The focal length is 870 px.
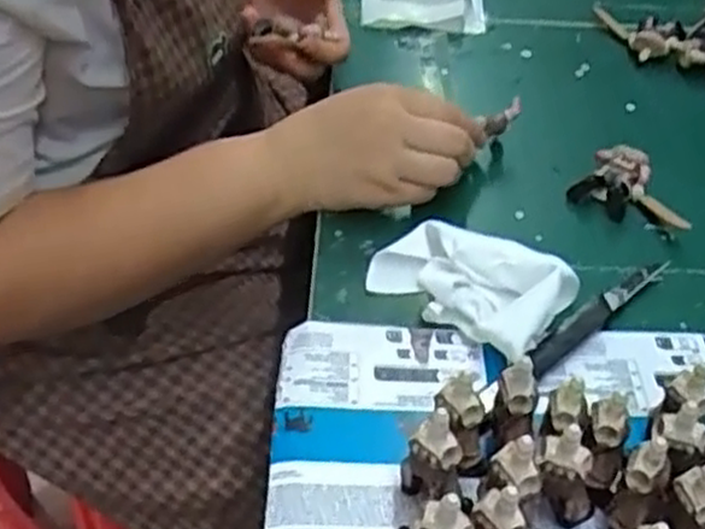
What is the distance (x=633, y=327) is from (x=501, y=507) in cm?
17.7

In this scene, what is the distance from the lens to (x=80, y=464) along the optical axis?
622mm

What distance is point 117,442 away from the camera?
0.62 m

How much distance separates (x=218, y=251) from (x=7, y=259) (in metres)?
0.12

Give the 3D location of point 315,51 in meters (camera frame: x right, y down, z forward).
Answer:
(-0.026, -0.152, 0.615)

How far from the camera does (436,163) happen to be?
0.51m

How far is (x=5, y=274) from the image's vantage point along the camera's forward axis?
0.51 metres

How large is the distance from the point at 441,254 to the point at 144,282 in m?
0.19

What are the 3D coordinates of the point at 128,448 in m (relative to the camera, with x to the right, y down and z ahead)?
(-0.158, 0.130, 0.616)

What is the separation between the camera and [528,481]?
0.35m

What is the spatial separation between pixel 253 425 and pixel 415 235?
19.0cm

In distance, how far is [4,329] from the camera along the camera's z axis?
526mm

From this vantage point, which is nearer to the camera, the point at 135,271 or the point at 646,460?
the point at 646,460

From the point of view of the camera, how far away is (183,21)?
57.8 centimetres

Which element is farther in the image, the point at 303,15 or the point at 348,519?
the point at 303,15

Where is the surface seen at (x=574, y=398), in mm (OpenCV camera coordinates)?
(96, 58, 374)

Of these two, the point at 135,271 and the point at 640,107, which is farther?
the point at 640,107

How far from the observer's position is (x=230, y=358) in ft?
2.06

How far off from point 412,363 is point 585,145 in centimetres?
23.4

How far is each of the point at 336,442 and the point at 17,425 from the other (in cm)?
31.3

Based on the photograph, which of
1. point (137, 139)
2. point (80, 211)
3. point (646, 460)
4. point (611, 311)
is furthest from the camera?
point (137, 139)

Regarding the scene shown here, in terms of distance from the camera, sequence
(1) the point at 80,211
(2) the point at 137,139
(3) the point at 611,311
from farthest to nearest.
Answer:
(2) the point at 137,139, (1) the point at 80,211, (3) the point at 611,311

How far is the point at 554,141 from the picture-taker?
0.60 m
